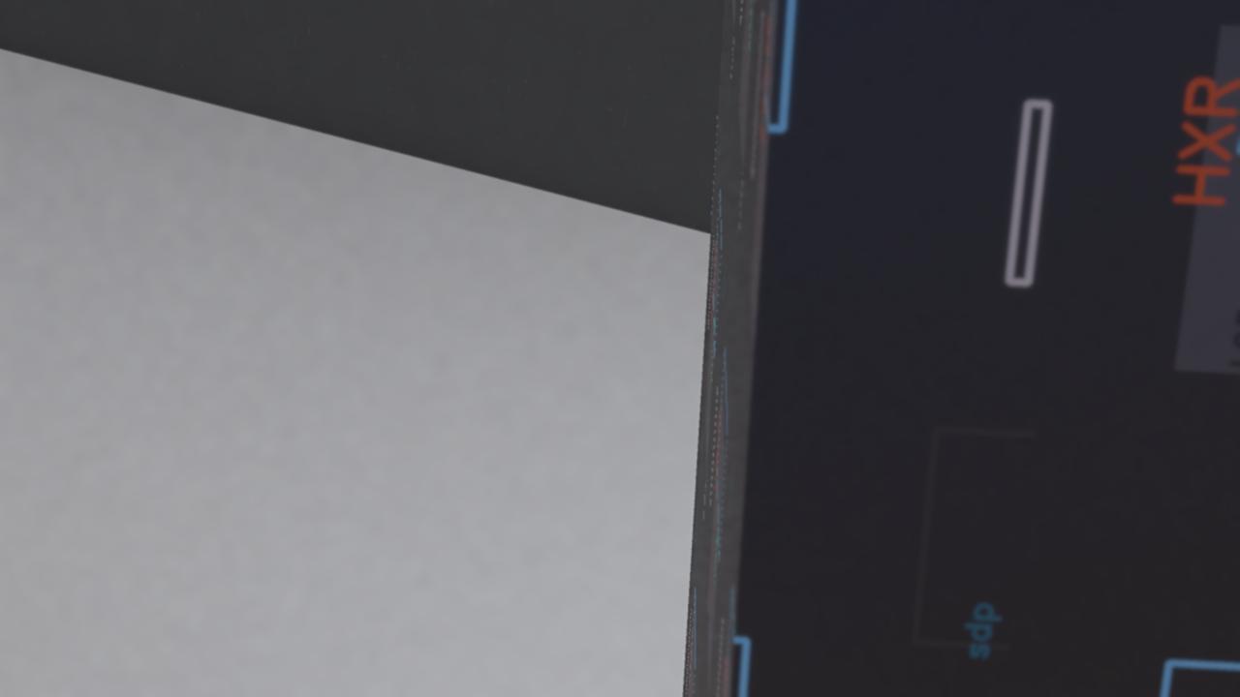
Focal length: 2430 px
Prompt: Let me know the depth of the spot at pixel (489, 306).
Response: 3.20 meters.

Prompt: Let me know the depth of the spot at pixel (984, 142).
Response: 0.22 meters.

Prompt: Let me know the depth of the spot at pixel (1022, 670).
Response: 0.24 meters.

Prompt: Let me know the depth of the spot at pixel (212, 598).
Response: 2.39 meters.

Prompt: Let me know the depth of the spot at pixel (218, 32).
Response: 4.00 meters.

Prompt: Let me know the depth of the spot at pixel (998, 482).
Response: 0.23 meters.

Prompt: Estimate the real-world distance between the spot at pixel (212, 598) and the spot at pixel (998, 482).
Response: 2.21 meters.

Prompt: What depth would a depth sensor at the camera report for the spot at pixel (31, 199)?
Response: 3.53 meters.

